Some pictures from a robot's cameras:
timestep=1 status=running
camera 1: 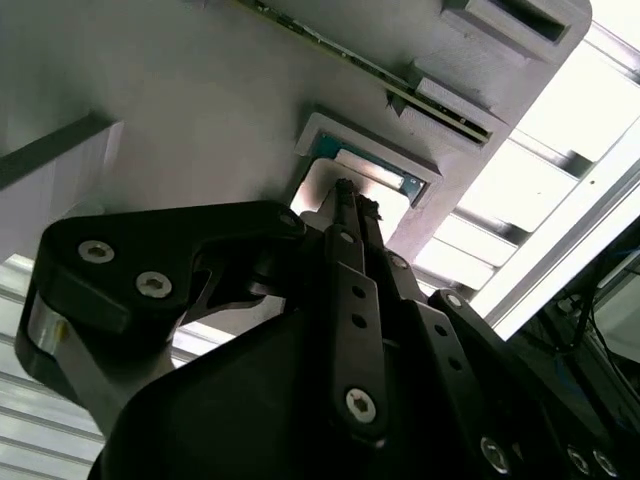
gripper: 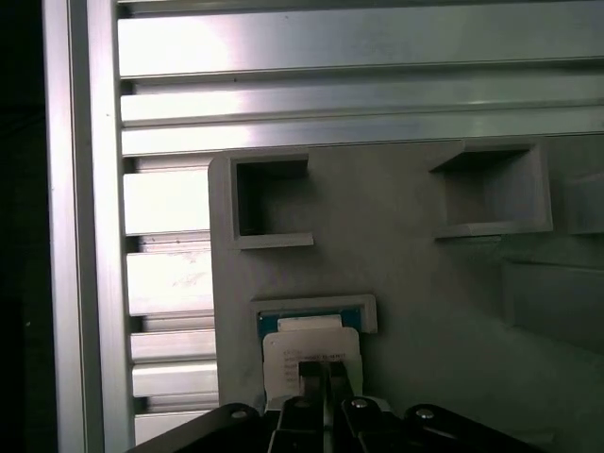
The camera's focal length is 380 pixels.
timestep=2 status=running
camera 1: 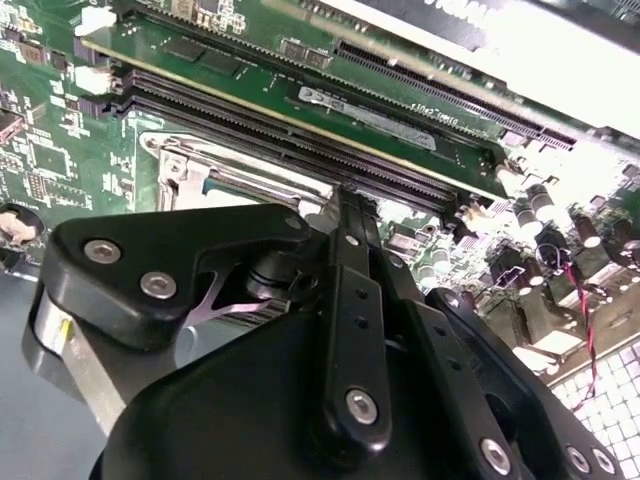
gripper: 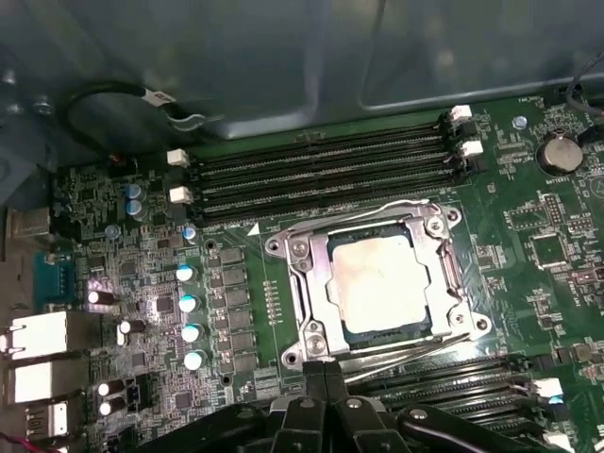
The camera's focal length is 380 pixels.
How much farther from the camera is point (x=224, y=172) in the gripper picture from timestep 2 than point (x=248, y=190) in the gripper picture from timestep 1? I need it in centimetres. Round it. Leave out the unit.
3

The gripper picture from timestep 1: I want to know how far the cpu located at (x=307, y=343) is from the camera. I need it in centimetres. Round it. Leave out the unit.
16

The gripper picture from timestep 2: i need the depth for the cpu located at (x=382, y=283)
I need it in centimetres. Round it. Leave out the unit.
18

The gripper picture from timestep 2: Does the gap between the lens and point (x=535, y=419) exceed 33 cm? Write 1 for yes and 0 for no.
0

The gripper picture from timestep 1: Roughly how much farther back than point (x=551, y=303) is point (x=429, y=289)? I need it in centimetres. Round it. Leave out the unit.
3

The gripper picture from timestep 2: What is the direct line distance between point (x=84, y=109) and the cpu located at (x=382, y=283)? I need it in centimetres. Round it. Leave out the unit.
15

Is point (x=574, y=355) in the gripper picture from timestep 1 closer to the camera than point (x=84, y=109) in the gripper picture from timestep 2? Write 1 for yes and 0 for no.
0

